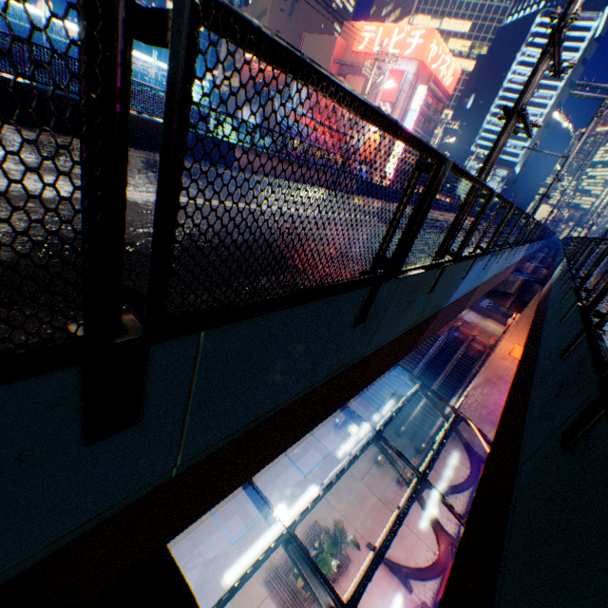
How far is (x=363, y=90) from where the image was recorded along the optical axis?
51.5 m

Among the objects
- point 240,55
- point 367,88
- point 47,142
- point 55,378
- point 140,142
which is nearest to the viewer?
point 55,378

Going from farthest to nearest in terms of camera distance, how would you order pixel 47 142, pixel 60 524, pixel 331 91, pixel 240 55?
pixel 240 55 → pixel 47 142 → pixel 60 524 → pixel 331 91

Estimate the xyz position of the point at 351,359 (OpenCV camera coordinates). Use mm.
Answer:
(615, 727, 3979)

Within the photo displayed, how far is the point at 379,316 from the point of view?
3932mm

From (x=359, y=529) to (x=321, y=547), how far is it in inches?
169

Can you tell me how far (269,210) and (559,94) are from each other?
102129 millimetres

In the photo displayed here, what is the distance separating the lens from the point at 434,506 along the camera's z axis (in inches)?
846

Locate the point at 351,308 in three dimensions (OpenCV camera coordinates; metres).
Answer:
(0.47, 0.04, 3.07)

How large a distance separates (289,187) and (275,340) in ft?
3.96

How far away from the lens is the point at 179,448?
2088 millimetres

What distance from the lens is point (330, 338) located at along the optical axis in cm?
308

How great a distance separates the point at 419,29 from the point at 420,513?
198 feet

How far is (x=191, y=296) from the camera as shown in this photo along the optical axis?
441cm

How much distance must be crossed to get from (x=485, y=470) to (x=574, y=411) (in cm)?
224

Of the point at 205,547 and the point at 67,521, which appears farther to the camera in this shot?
the point at 205,547

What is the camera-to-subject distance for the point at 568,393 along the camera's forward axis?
3.36 metres

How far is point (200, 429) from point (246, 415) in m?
0.48

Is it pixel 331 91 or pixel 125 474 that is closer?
pixel 331 91

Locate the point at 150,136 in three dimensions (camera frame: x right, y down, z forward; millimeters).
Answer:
(-6971, -7618, 13812)

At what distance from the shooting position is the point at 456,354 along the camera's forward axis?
29.9 m

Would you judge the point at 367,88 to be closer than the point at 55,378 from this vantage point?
No

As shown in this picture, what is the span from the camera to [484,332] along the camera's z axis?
36.8 meters
